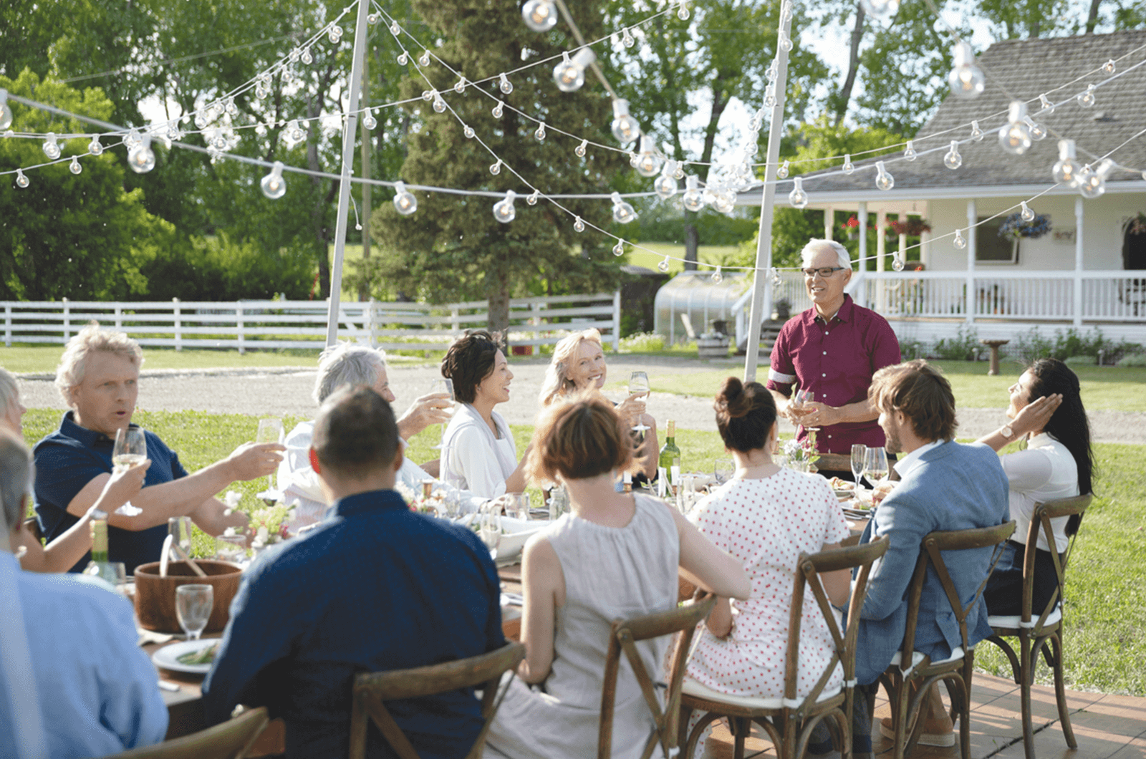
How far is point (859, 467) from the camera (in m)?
4.160
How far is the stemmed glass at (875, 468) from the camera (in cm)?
406.2
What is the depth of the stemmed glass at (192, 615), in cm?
235.2
